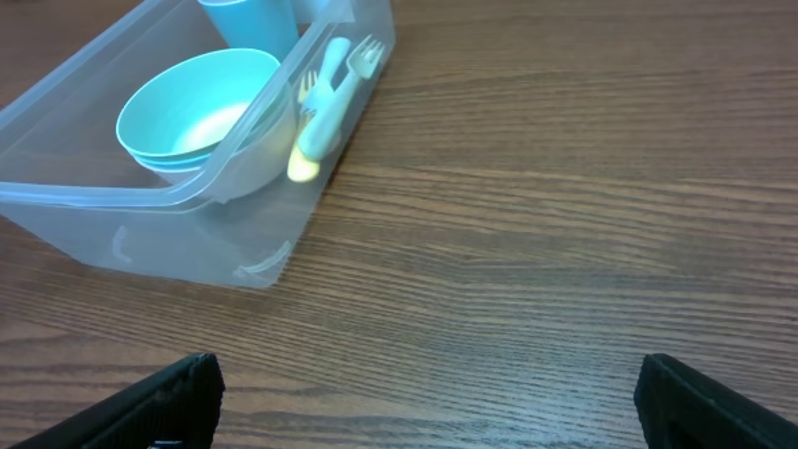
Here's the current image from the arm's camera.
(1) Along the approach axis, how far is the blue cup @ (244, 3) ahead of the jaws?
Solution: 12.8 in.
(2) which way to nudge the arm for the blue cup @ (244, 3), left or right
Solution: Left.
